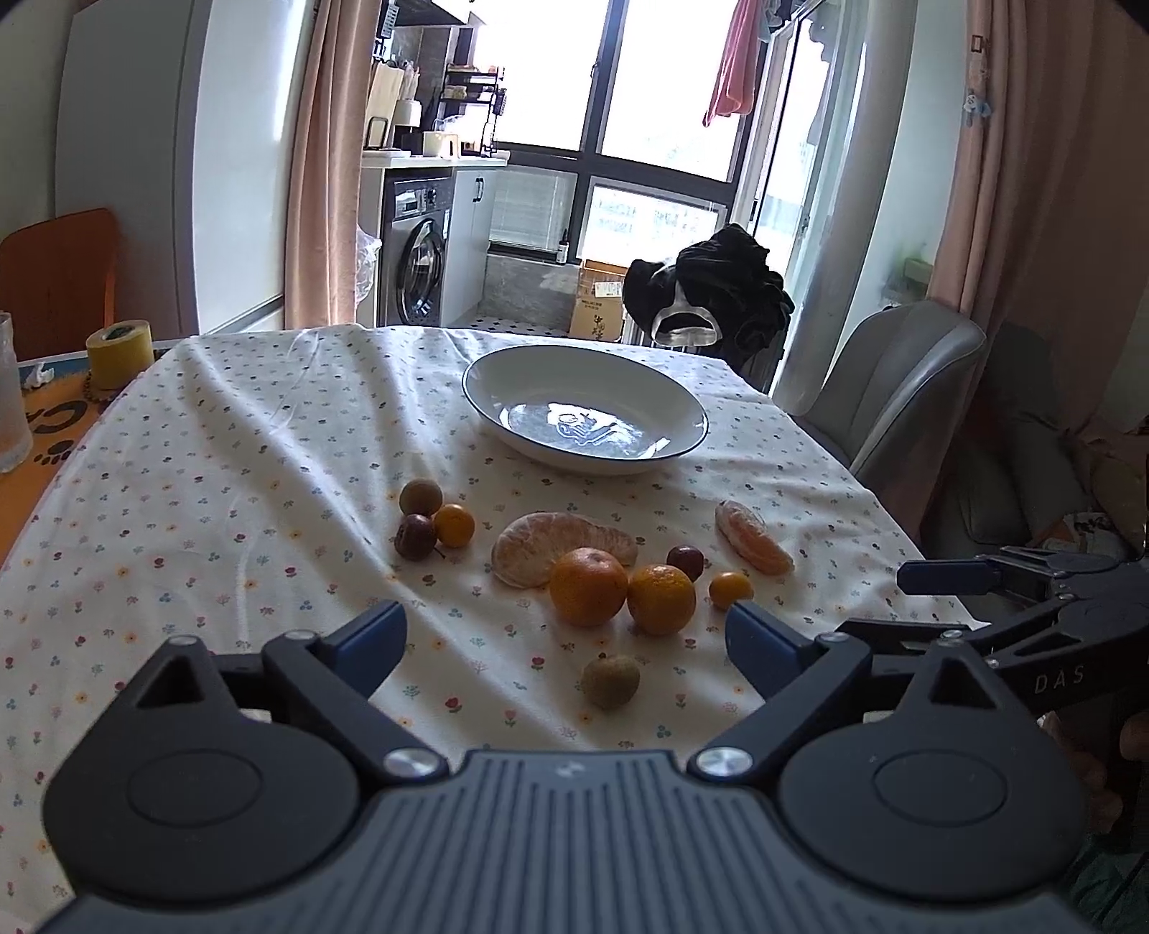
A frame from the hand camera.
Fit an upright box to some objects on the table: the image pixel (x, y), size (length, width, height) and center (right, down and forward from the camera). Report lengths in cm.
small orange tomato: [454, 526]; [2.2, 1.7, 2.0]; [-7.2, 3.8, 31.6] cm

